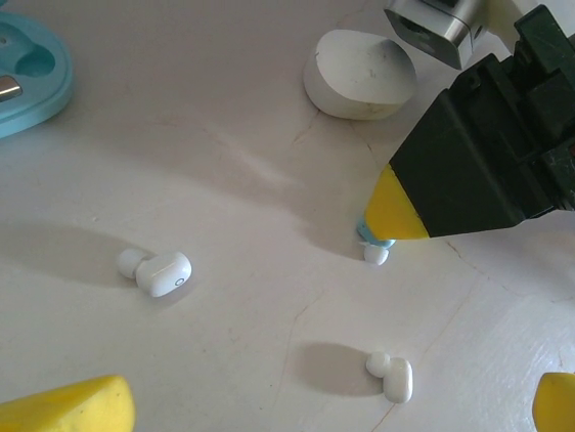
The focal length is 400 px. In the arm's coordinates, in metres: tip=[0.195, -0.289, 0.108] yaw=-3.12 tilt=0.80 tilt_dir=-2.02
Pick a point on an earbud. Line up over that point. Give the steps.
Earbud: at (160, 273)
Where the gripper would land: (243, 372)
Error right in the picture ≈ -0.037 m
Error up in the picture ≈ 0.039 m
Picture right, in the arm's axes = (cos(yaw), sin(yaw)) = (cos(-3.12), sin(-3.12)) = (-1.000, -0.022)
Picture up, in the arm's axes = (-sin(yaw), cos(yaw)) = (0.022, -1.000)
Move = error right × picture right + error up × picture up = -0.037 × (-1.000, -0.022) + 0.039 × (0.022, -1.000) = (0.038, -0.038) m
Target = tip + move = (0.195, -0.289) + (0.038, -0.038) = (0.233, -0.327) m
Distance to move = √(0.038² + (-0.038)²) = 0.054 m
Lined up before the move (within 0.02 m)? 0.054 ≥ 0.02, so no
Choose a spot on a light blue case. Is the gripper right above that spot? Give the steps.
Light blue case: at (33, 56)
Where the gripper would land: (243, 372)
Error right in the picture ≈ -0.089 m
Error up in the picture ≈ 0.118 m
Picture right, in the arm's axes = (cos(yaw), sin(yaw)) = (cos(-3.12), sin(-3.12)) = (-1.000, -0.022)
Picture up, in the arm's axes = (-sin(yaw), cos(yaw)) = (0.022, -1.000)
Move = error right × picture right + error up × picture up = -0.089 × (-1.000, -0.022) + 0.118 × (0.022, -1.000) = (0.092, -0.116) m
Target = tip + move = (0.195, -0.289) + (0.092, -0.116) = (0.287, -0.405) m
Distance to move = √(0.092² + (-0.116)²) = 0.148 m
Lined up (within 0.02 m)? 0.148 ≥ 0.02, so no
